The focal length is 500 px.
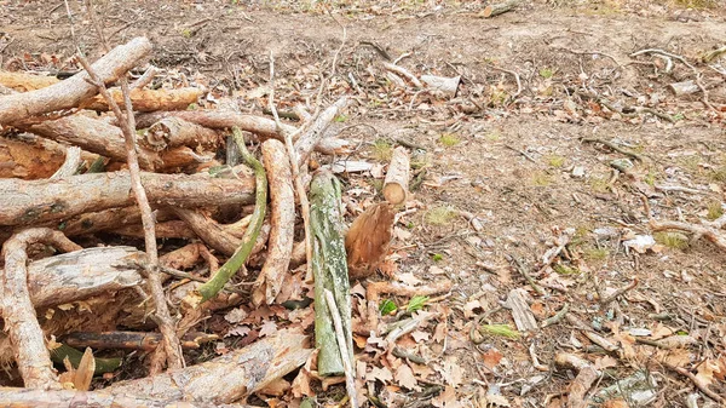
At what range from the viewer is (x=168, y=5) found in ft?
33.8

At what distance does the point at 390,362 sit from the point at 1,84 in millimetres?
4130

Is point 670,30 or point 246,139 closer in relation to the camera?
point 246,139

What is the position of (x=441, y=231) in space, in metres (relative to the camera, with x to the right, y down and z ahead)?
(0.77, 0.27, 4.91)

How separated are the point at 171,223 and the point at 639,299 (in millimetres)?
3946

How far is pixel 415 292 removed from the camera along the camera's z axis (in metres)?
4.14

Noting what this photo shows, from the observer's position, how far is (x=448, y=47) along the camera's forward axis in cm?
901

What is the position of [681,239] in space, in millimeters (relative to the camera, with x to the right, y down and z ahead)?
(3038, 334, 4762)

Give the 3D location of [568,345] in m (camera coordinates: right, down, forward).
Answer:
(1.56, 1.07, 3.79)

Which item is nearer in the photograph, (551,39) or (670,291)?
(670,291)

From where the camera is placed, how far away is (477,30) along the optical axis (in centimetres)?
945

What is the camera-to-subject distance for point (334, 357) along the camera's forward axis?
11.1 ft

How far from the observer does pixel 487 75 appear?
841 cm

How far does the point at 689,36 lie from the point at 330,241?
8224mm

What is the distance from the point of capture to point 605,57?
848cm

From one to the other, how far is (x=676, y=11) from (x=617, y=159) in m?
5.76

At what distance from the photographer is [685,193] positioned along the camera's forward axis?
554 cm

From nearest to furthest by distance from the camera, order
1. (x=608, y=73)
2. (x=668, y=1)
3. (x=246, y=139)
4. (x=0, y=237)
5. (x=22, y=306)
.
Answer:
(x=22, y=306) → (x=0, y=237) → (x=246, y=139) → (x=608, y=73) → (x=668, y=1)

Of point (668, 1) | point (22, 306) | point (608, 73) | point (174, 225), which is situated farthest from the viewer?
point (668, 1)

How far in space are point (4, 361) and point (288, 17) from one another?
838 cm

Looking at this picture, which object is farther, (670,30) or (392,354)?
(670,30)

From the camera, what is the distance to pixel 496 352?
3703mm

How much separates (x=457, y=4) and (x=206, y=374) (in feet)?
32.6
